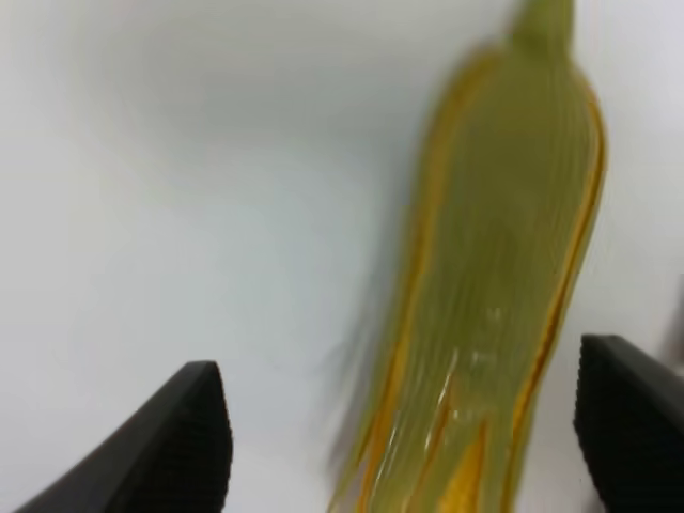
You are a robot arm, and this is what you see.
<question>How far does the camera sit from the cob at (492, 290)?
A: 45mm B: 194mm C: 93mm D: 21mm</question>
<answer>B</answer>
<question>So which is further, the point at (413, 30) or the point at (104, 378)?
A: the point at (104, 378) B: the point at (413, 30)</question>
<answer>A</answer>
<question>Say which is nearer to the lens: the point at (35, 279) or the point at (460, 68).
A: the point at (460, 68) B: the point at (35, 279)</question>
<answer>A</answer>
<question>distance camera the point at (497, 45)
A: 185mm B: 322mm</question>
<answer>A</answer>
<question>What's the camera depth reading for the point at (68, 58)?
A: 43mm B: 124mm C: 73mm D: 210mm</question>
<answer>D</answer>
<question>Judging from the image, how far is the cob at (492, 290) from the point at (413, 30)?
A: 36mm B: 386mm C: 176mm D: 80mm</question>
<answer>D</answer>
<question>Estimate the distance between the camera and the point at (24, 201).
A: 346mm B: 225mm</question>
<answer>B</answer>
